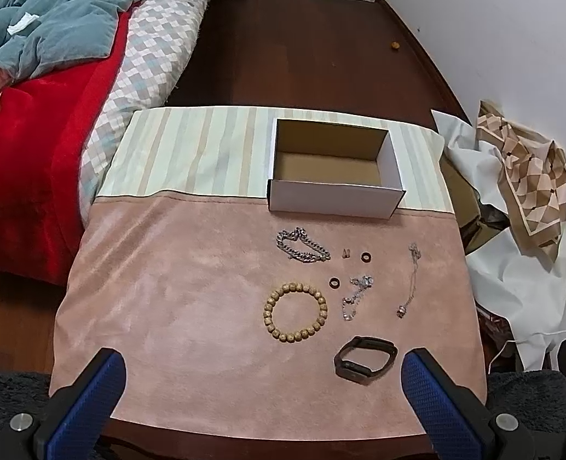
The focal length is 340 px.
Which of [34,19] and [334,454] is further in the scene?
[34,19]

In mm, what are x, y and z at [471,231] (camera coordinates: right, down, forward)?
(545, -2, 865)

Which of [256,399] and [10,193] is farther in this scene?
[10,193]

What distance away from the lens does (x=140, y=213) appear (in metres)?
0.463

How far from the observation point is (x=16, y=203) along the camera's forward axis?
467mm

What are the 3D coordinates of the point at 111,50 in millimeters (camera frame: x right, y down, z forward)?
(-391, -432, 633)

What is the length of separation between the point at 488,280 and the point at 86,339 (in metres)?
0.920

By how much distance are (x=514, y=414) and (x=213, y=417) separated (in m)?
0.374

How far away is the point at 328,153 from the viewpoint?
539 millimetres

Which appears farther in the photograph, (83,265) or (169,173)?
(169,173)

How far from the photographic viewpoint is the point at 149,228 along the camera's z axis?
1.480ft

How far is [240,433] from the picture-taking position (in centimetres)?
32.7

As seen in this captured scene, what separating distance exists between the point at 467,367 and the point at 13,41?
117.1cm

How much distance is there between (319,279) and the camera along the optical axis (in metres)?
0.433

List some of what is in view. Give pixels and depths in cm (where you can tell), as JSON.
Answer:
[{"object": "small chain", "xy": [356, 297]}, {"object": "wooden bead bracelet", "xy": [295, 314]}, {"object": "blue blanket", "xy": [1, 62], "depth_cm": 52.5}, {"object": "pink cloth", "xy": [175, 297], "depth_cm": 40.6}, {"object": "dark fuzzy rug", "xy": [1, 385], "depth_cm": 26.4}, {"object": "black band", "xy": [367, 359]}]

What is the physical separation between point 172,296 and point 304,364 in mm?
187

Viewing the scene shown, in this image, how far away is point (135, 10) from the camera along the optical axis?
0.772m

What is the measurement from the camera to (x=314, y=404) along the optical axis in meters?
0.350
